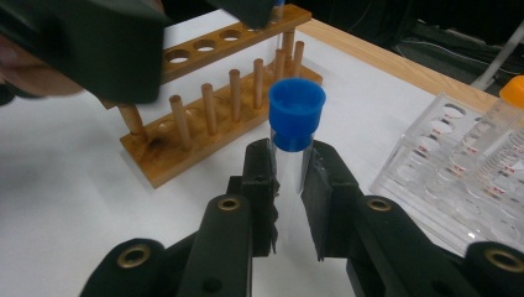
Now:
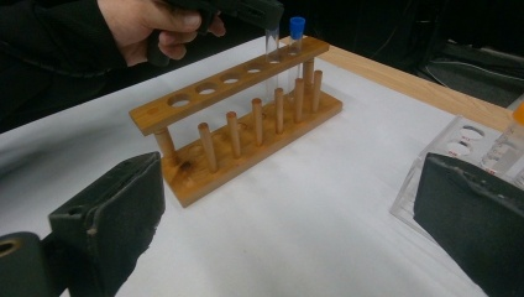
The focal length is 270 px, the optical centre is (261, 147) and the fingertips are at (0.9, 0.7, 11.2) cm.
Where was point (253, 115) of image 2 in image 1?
[231, 88]
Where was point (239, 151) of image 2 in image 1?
[214, 127]
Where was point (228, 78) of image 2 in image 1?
[202, 46]
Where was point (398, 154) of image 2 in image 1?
[377, 131]
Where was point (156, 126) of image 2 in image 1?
[119, 99]
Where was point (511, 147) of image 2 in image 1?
[490, 126]
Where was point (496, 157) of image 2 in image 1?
[477, 136]
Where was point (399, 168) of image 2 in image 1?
[379, 146]
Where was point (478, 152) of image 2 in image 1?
[460, 131]
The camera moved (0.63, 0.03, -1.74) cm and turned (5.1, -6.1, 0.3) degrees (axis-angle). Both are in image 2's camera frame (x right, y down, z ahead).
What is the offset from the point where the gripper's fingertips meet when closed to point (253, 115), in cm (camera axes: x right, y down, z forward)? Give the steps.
In image 1: (231, 88)
Lens distortion: small
With the camera's turn undone = (231, 88) rotated by (-5.1, 6.1, -0.3) degrees = (260, 113)
Shift in x = 260 − 253 = 7 px, too small to triangulate
Depth by eye ≈ 27.6 cm
Right of the camera = (x − centre x) × depth / focal length = (253 − 261) × 27.6 / 270 = -0.8 cm
Down from the camera = (y − centre y) × depth / focal length = (115 − 147) × 27.6 / 270 = -3.3 cm
From the fingertips = (right, down, depth) − fingertips = (-0.8, -3.3, 27.6) − (0.9, 0.7, 11.2) = (-1.7, -4.0, 16.4) cm
Between the fingers? no
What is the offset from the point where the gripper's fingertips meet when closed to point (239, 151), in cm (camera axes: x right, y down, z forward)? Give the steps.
In image 1: (214, 127)
Lens distortion: small
With the camera's turn undone = (214, 127) rotated by (-5.1, 6.1, -0.3) degrees = (243, 151)
Shift in x = 243 − 239 = 4 px, too small to triangulate
Depth by eye ≈ 28.7 cm
Right of the camera = (x − centre x) × depth / focal length = (239 − 261) × 28.7 / 270 = -2.3 cm
Down from the camera = (y − centre y) × depth / focal length = (151 − 147) × 28.7 / 270 = 0.4 cm
From the fingertips = (right, down, depth) − fingertips = (-2.3, 0.4, 28.7) − (0.9, 0.7, 11.2) = (-3.2, -0.3, 17.5) cm
Between the fingers? no
